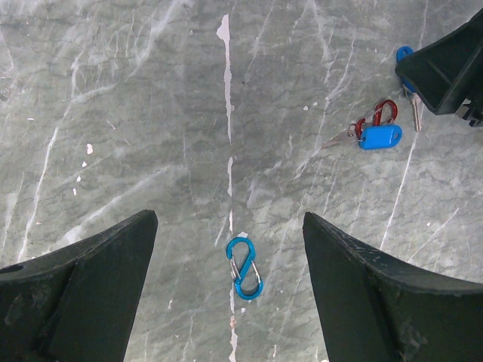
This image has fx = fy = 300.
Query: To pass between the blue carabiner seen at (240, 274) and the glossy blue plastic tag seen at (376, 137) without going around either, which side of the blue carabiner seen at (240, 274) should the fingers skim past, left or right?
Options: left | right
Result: right
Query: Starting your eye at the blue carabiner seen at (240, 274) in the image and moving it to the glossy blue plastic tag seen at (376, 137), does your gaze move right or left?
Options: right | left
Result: right
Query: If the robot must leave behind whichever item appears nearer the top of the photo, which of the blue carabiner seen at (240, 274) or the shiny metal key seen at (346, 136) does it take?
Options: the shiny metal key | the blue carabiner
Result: the blue carabiner
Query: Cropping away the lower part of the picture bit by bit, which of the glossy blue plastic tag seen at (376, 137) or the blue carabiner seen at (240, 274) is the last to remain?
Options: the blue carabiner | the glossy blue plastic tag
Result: the glossy blue plastic tag
